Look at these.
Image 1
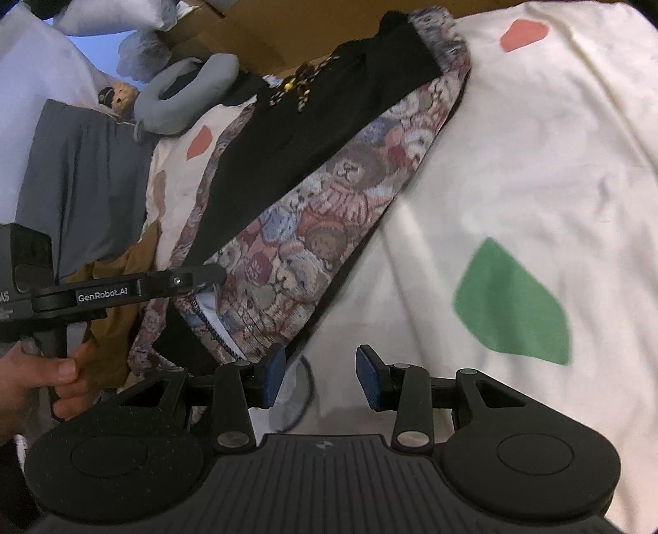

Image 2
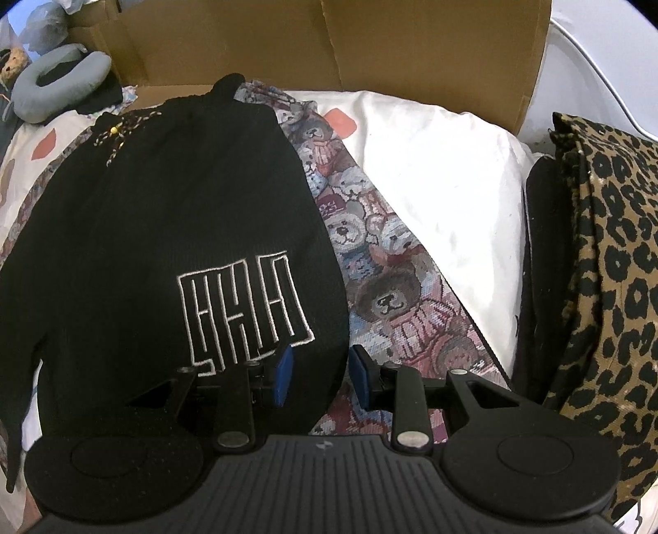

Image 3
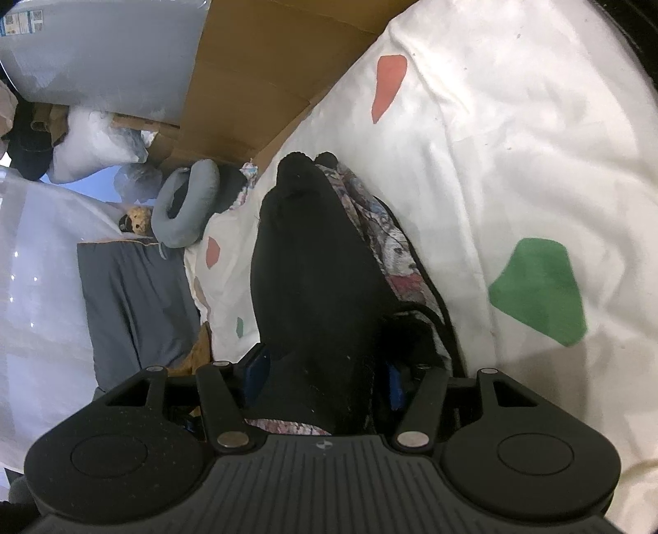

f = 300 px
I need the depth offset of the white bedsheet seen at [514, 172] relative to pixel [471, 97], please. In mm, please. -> -28 mm.
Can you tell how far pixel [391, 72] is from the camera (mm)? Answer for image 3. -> 241 mm.
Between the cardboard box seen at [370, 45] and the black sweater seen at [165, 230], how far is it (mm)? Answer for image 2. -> 295 mm.
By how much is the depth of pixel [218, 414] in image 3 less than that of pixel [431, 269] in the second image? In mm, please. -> 124 mm.
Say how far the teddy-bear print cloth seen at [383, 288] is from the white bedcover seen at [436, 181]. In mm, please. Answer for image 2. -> 115 mm.
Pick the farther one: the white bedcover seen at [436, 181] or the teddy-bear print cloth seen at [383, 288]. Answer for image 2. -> The white bedcover.
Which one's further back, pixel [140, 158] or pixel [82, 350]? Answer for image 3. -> Pixel [82, 350].
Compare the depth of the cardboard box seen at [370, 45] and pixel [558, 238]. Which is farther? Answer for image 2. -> The cardboard box seen at [370, 45].
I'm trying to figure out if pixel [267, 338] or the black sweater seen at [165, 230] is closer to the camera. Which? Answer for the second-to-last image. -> Pixel [267, 338].
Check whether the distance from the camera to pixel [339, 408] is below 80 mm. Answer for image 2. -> No.
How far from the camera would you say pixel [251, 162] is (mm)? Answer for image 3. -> 814 mm.
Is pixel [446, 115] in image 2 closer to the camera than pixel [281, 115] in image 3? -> Yes.
